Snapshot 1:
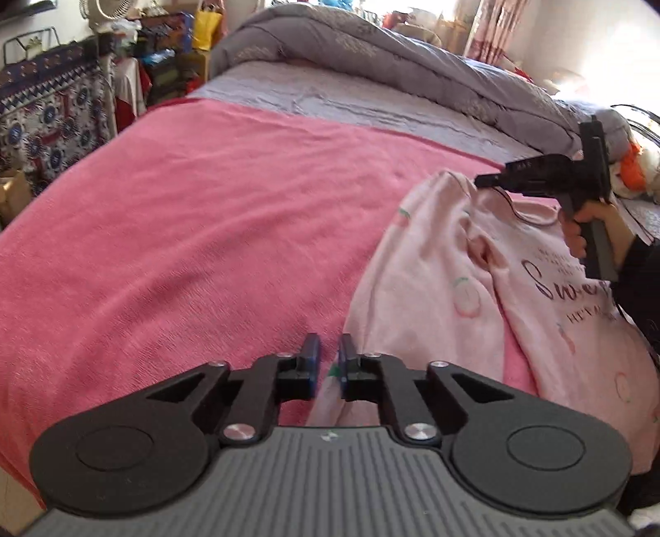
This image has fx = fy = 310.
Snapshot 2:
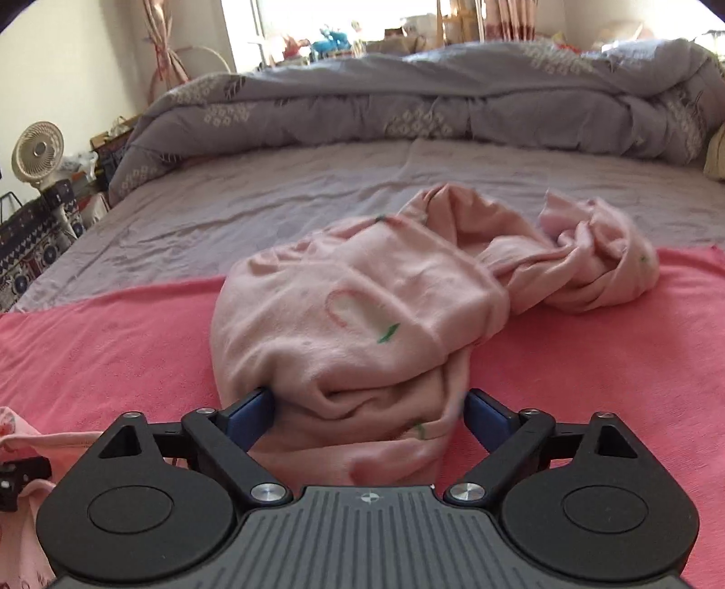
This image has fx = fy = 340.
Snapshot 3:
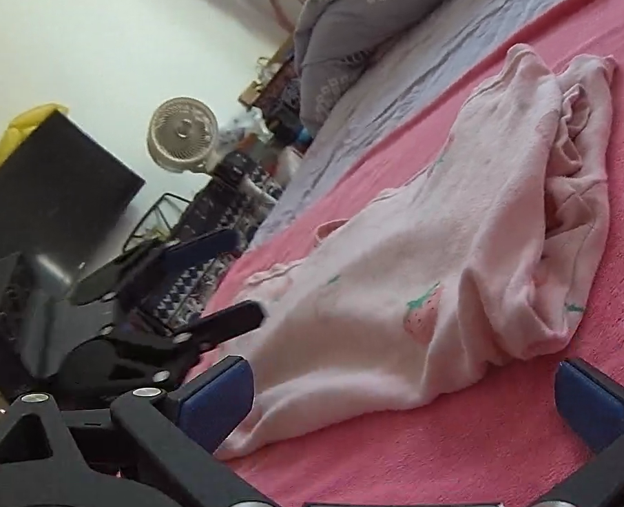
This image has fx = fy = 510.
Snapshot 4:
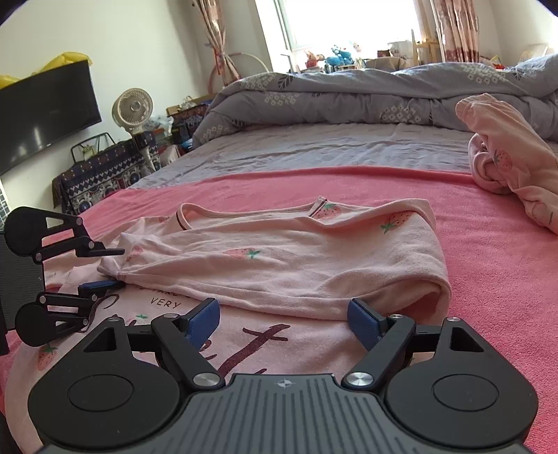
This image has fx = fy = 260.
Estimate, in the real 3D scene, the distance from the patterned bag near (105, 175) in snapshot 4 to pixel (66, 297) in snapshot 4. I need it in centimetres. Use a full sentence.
Going straight from the patterned bag near (105, 175) in snapshot 4 to pixel (66, 297) in snapshot 4 covers 150.9 cm.
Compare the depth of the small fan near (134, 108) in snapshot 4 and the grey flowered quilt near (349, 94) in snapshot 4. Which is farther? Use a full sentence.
From the camera's viewpoint, the farther of the small fan near (134, 108) in snapshot 4 and the grey flowered quilt near (349, 94) in snapshot 4 is the small fan.
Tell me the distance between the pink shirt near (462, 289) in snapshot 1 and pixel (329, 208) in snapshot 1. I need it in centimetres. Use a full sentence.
The estimated distance from pixel (329, 208) in snapshot 1 to the pink shirt near (462, 289) in snapshot 1 is 13.8 cm.
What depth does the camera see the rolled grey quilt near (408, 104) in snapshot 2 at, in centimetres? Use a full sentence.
The rolled grey quilt near (408, 104) in snapshot 2 has a depth from the camera of 59.9 cm.
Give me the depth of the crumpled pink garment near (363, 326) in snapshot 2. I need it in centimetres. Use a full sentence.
The image puts the crumpled pink garment near (363, 326) in snapshot 2 at a depth of 14.1 cm.
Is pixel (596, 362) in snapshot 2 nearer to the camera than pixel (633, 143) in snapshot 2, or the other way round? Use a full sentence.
In the depth comparison of pixel (633, 143) in snapshot 2 and pixel (596, 362) in snapshot 2, the closer one is pixel (596, 362) in snapshot 2.
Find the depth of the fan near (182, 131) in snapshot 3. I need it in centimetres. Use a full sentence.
The z-distance from the camera to the fan near (182, 131) in snapshot 3 is 179.3 cm.
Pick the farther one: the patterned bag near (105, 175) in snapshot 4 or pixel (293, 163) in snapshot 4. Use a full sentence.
Comparing pixel (293, 163) in snapshot 4 and the patterned bag near (105, 175) in snapshot 4, the more distant object is the patterned bag near (105, 175) in snapshot 4.
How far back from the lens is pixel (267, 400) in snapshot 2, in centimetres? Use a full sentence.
Judging by eye, pixel (267, 400) in snapshot 2 is 12.3 cm from the camera.
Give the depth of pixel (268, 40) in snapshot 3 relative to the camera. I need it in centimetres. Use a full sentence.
From the lens, pixel (268, 40) in snapshot 3 is about 281.2 cm away.
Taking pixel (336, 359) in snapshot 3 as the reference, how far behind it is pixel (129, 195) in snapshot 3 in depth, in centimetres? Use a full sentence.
The depth of pixel (129, 195) in snapshot 3 exceeds that of pixel (336, 359) in snapshot 3 by 168.4 cm.
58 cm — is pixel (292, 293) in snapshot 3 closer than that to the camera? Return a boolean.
True
